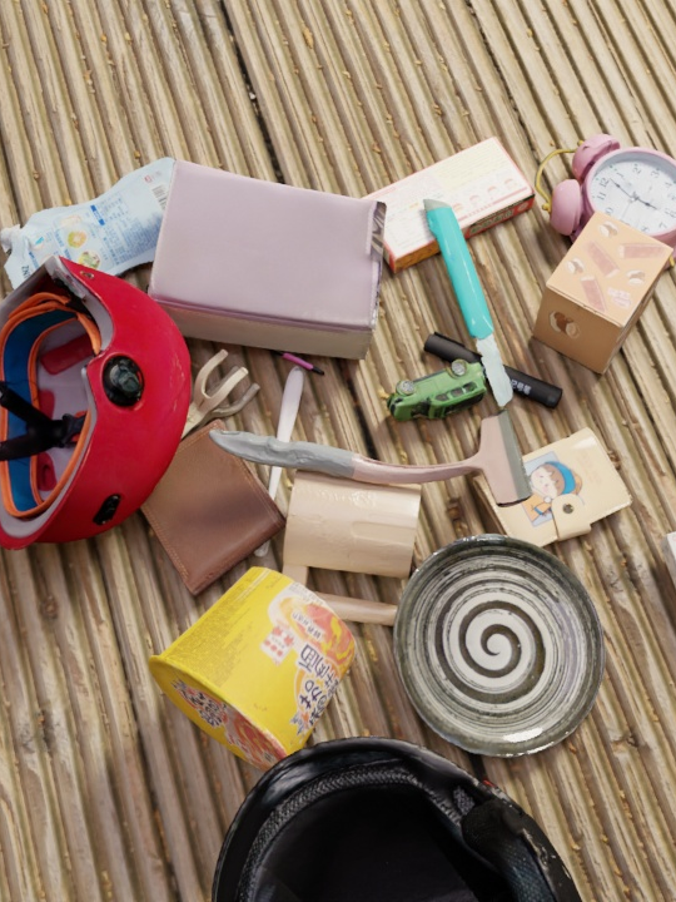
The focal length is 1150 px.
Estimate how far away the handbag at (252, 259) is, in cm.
102.1
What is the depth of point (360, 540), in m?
0.91
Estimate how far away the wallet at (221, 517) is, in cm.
97.2
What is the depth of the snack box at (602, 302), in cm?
102.4
